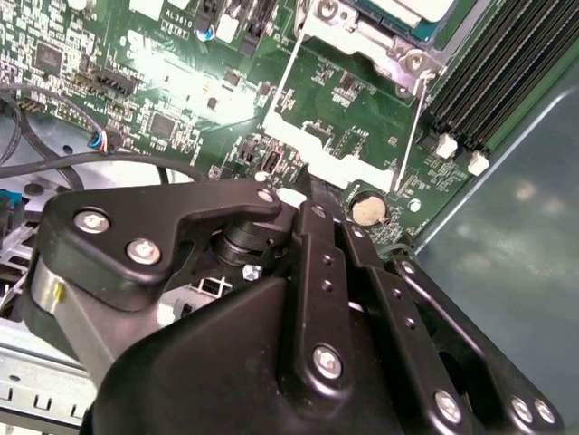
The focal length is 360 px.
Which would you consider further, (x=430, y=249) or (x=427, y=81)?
(x=430, y=249)

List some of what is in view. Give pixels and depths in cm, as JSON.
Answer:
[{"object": "silver cpu cover", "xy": [363, 43], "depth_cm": 15.6}]

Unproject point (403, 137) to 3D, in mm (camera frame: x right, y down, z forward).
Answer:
(60, -41, 188)

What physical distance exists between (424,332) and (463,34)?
0.140 metres

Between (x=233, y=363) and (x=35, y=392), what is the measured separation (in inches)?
7.09

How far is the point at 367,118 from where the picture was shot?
0.601 ft

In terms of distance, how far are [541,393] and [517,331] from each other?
16.3cm

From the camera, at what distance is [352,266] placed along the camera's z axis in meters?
0.108

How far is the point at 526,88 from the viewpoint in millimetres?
170

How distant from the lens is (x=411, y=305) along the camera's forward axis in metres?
0.092

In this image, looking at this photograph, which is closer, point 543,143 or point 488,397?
point 488,397

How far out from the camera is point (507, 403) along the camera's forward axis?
7.9 centimetres

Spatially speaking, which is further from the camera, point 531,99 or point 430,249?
point 430,249

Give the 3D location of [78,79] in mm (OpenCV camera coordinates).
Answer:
(-103, -67, 174)

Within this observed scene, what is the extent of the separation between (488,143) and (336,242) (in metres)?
0.118

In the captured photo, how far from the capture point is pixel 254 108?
18.2 centimetres

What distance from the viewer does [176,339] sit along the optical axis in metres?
0.061

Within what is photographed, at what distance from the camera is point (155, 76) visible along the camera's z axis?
0.569 feet
